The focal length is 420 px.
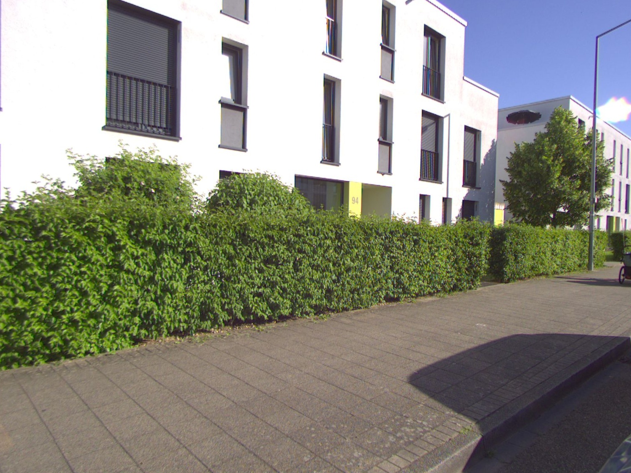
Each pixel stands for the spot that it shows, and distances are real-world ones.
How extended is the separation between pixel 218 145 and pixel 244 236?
4303 mm

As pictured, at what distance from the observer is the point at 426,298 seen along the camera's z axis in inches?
320

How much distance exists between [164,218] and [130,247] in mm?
479

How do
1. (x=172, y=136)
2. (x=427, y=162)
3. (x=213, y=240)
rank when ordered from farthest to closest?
(x=427, y=162) → (x=172, y=136) → (x=213, y=240)

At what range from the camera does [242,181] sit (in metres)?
7.00

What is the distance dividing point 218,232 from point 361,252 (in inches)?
104

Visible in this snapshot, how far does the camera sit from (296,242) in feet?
19.5

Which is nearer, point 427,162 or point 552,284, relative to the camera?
point 552,284

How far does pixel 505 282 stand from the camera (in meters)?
10.6

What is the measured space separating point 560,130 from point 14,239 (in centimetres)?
1927

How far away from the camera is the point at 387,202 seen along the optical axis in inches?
537

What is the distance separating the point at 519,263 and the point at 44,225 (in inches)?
435

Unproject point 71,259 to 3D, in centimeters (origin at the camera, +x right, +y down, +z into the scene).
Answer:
(-239, 21, 402)

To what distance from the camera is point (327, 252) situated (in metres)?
6.33

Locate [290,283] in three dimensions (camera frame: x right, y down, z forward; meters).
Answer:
(-0.36, 0.64, 6.00)

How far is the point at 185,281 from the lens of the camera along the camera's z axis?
491 centimetres

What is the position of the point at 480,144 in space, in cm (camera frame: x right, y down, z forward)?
(685, -370, 1757)

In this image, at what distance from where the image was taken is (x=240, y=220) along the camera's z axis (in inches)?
210

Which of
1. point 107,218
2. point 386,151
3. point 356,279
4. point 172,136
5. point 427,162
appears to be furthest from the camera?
point 427,162

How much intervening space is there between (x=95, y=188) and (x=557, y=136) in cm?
1817

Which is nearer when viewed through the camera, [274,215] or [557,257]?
[274,215]

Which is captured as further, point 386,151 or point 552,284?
point 386,151

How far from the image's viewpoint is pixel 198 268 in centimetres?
499
